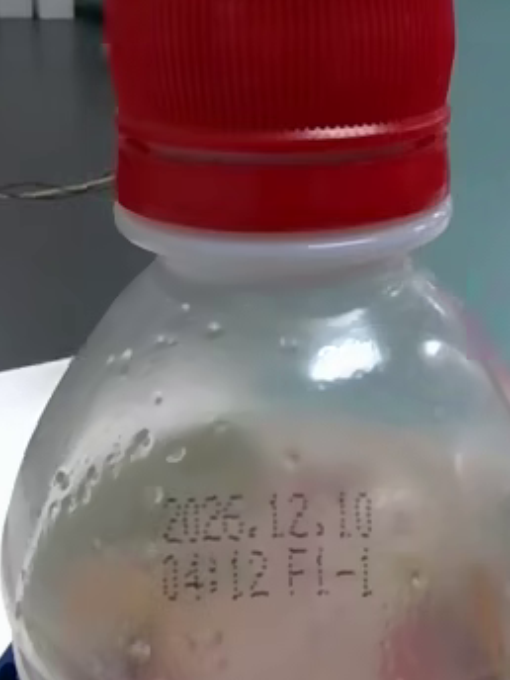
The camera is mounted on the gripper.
1. How far into the scene is the spot at pixel column 68, row 80, counting from the camera? In m, please.
4.73
2. Let me check the distance from the spot at pixel column 78, row 119 to the spot at pixel column 487, row 113. In m, please.
3.93
3. Based on this photo, what's the distance between the spot at pixel column 80, row 244 and the spot at pixel column 68, row 80? In m, please.
2.50
4. Estimate, in the real 3D scene, the distance from the spot at pixel column 30, row 125 to the spot at pixel column 2, row 465. In m, please.
3.76
